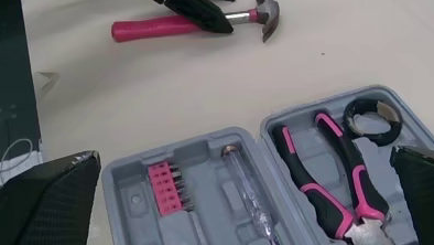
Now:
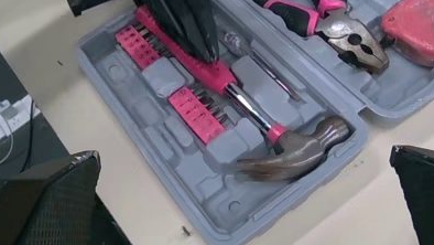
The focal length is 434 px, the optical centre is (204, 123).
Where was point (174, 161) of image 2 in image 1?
out of view
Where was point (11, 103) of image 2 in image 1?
hidden
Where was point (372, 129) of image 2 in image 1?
out of view
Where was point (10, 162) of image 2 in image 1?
hidden
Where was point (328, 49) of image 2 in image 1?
out of view
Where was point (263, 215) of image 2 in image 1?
out of view
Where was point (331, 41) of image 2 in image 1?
out of view
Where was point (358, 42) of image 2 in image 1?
out of view
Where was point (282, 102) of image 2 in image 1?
out of view
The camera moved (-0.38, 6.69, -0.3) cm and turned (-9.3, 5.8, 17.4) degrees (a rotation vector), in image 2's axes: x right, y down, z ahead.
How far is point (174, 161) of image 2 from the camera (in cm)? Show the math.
Match in image 1: out of view, so can't triangulate
Estimated depth ~ 28.6 cm
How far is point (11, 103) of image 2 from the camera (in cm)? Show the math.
Match in image 1: hidden, so can't triangulate
Estimated depth ~ 128.1 cm
